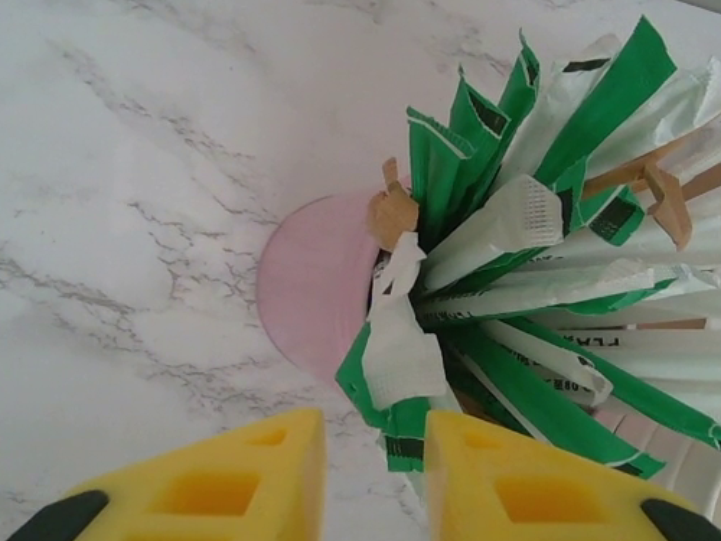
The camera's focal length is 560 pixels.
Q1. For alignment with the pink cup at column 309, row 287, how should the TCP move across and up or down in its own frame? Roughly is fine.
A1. left by 3 centimetres, down by 4 centimetres

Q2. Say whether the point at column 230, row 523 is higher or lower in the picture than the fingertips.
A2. lower

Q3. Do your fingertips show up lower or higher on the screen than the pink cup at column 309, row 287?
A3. lower

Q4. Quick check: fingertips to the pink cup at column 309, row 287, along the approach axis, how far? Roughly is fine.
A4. 12 centimetres

